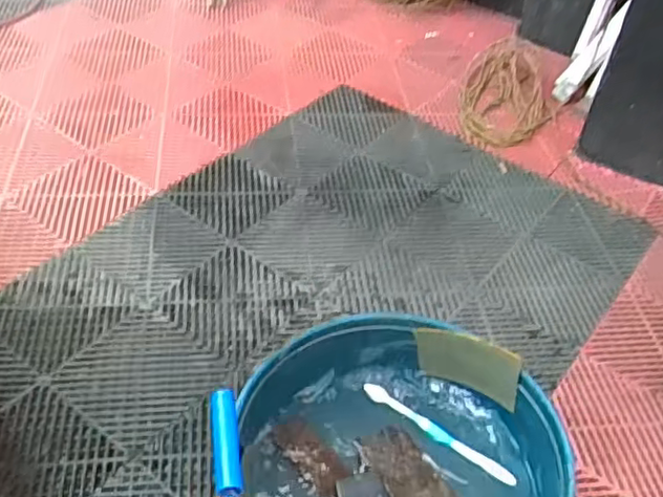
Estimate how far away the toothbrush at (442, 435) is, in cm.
72.2
